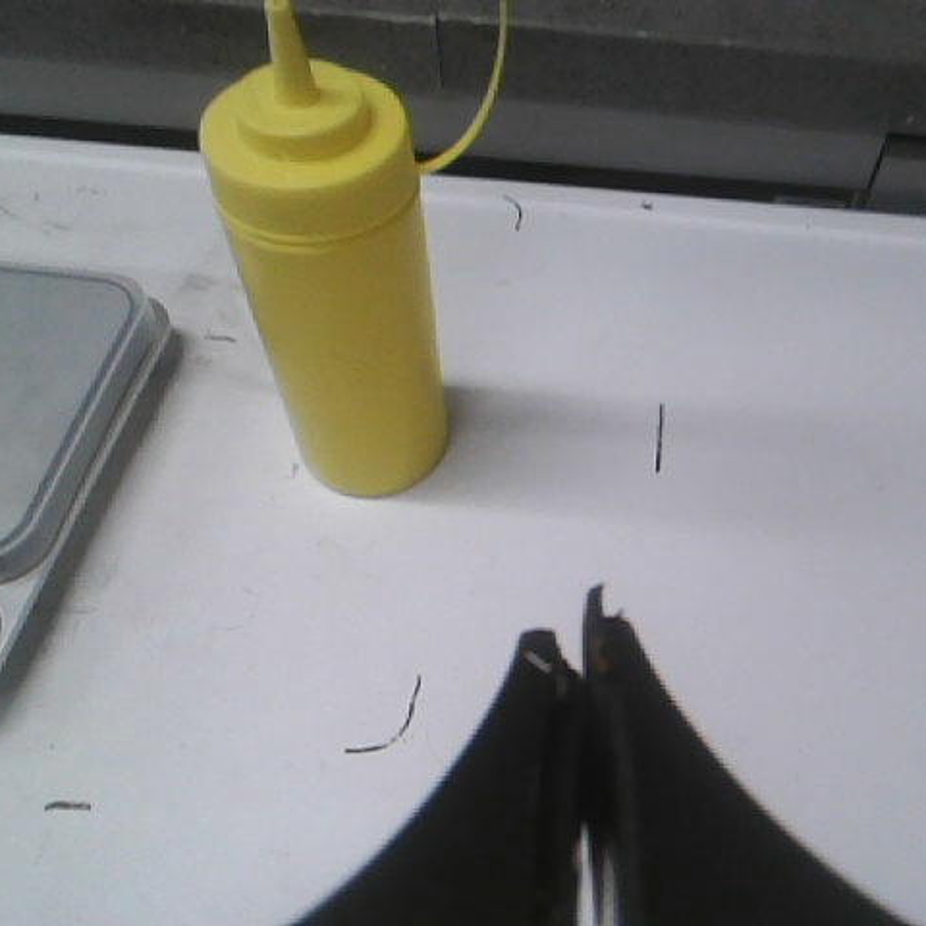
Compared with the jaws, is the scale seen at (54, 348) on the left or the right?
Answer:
left
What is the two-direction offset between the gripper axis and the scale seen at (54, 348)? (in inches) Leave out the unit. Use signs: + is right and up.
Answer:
(-8.3, -1.2)
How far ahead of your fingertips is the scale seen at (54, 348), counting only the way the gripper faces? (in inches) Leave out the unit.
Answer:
10.9
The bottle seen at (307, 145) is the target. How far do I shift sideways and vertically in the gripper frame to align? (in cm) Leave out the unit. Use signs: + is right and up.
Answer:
(-7.5, 5.5)
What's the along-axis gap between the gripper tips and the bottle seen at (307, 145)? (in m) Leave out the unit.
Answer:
0.178
